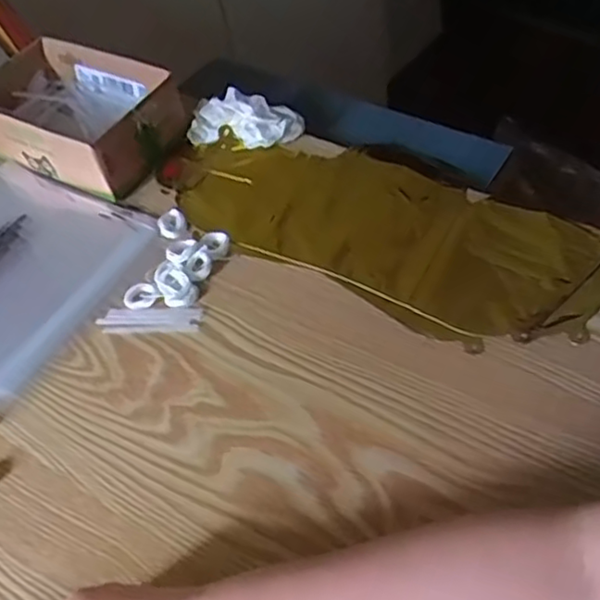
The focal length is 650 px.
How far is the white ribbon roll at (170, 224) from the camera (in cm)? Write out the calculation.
Edges: (172, 208), (172, 240)
Physical span ≈ 3.0 cm
Apparent span = 240 − 208 = 32 px
Distance from the camera = focal length × physical span / apparent span = 650 × 3.0 / 32 = 60.9 cm
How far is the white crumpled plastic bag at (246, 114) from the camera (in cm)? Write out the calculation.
Edges: (192, 120), (305, 128)
Physical span ≈ 11.6 cm
Apparent span = √((305 − 192)² + (128 − 120)²) = 113 px
Distance from the camera = focal length × physical span / apparent span = 650 × 11.6 / 113 = 66.7 cm
